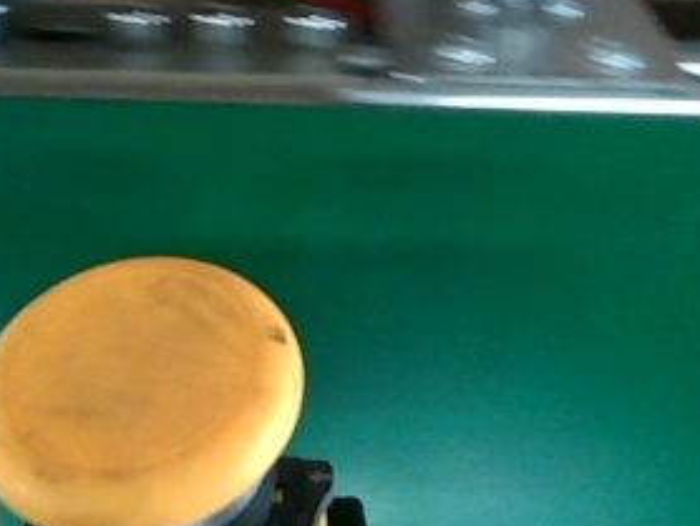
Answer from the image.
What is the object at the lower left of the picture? A round yellow-orange disc or knob
Which one is closer up, the point at 21,278 or the yellow-orange button at pixel 139,401? The yellow-orange button at pixel 139,401, it seems.
At what distance from the camera does the point at 615,202 appear? I'd estimate 6.6 inches.
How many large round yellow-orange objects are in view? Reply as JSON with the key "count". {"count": 1}
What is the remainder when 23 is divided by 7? 2
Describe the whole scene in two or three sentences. A green, smooth surface fills most of the view, with a large, rounded yellow-orange object with some dark smudges in front of it. Along the far edge there is blurry, shiny metal hardware with what look like bolt heads. A small black part shows next to the rounded object.
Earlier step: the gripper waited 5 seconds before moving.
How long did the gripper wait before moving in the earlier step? The gripper waited 5 seconds before moving.
